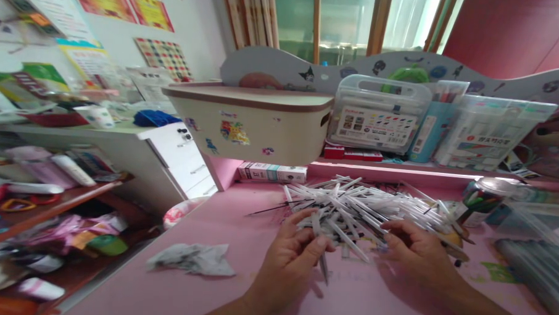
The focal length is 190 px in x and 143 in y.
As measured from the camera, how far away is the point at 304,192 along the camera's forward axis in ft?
1.49

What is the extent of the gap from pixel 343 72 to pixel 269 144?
0.24 meters

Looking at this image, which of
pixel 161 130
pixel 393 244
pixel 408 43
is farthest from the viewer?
pixel 408 43

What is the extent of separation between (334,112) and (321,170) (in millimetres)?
242

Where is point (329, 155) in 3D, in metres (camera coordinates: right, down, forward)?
(0.097, -0.005, 0.366)

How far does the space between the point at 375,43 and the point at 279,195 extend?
2.44 metres

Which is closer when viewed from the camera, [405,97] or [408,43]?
[405,97]

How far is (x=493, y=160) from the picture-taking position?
0.25 meters

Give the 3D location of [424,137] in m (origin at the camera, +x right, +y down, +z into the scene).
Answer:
(0.266, -0.053, 0.304)

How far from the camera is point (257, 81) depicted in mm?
447

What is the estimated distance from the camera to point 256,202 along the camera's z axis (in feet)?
1.52

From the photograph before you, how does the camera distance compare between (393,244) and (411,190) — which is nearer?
(393,244)

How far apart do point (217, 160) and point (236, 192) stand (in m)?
0.12

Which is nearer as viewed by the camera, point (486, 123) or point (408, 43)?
point (486, 123)

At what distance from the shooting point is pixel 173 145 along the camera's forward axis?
0.98 metres

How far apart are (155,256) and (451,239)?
19.94 inches

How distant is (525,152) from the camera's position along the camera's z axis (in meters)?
0.25

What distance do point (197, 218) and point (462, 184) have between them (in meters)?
0.65

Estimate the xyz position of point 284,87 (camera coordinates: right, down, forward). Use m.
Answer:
(0.016, -0.190, 0.438)

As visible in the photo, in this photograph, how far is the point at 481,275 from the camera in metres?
0.20

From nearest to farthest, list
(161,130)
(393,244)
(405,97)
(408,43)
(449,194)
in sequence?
(393,244) < (405,97) < (449,194) < (161,130) < (408,43)

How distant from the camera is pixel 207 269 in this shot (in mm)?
294

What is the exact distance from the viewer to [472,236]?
0.881ft
